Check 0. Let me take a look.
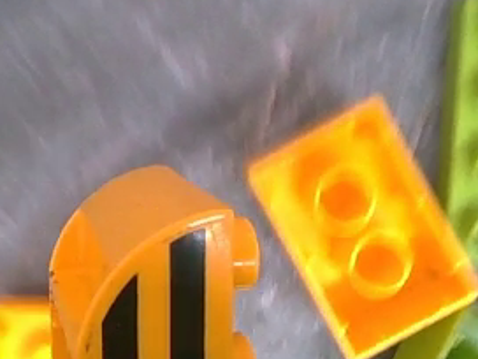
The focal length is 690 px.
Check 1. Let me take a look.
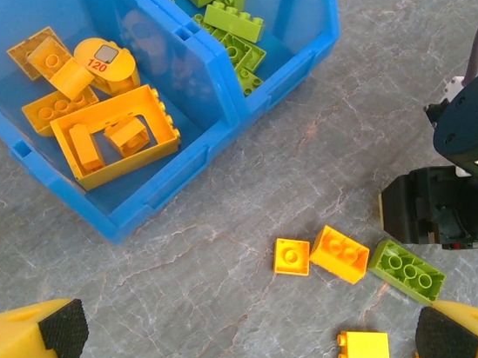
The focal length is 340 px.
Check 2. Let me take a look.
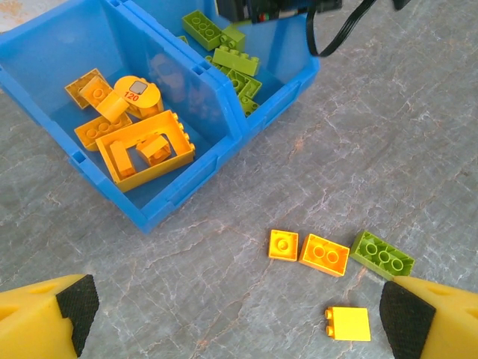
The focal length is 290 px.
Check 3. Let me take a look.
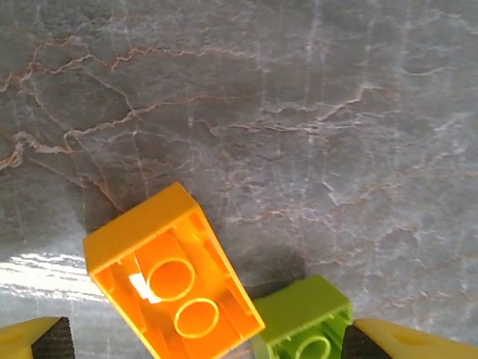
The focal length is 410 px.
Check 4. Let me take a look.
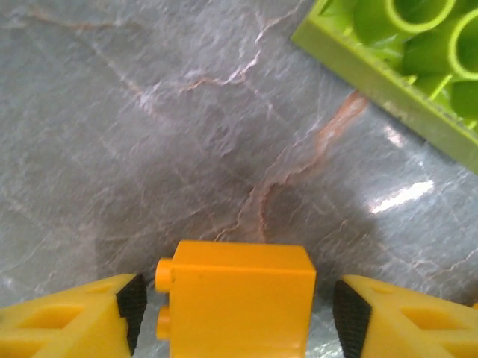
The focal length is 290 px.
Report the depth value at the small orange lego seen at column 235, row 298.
7.8 cm
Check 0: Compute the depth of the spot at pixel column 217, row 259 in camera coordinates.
7.7 cm
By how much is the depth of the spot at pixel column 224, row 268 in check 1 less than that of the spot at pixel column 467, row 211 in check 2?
6.5 cm
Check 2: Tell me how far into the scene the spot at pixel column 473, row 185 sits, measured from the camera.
40.1 cm
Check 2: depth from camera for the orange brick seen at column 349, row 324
30.7 cm
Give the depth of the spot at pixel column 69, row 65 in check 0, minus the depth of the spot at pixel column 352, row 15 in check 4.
10.1 cm
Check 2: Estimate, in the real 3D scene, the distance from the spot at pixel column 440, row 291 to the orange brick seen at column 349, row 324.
26.8 cm
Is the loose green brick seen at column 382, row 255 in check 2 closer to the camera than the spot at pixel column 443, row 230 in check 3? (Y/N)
N
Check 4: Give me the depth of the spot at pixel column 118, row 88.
7.9 cm
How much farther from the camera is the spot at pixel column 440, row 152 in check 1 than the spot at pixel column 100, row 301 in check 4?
11.8 cm
